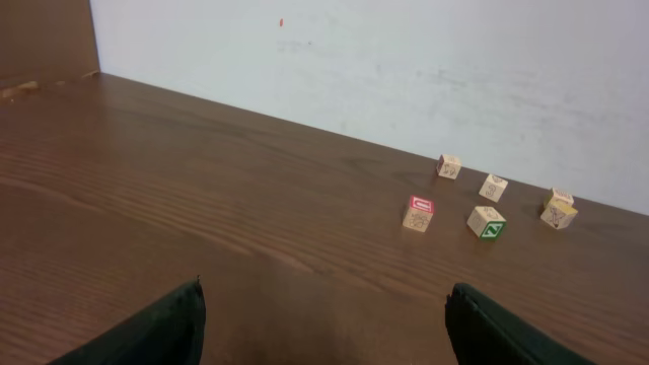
Q1. To set a sponge in the same half of the image as the cube @ column 488, row 223, should the robot put it in the left or right half?
A1. right

Q2. If the gripper is at the image centre, which way, right or left, must it move in the image to get away from the whitish block @ column 494, row 186?
A2. left

